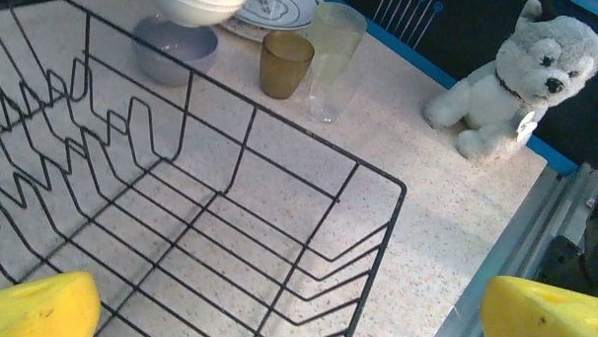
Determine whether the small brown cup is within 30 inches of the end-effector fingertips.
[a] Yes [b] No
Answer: [a] Yes
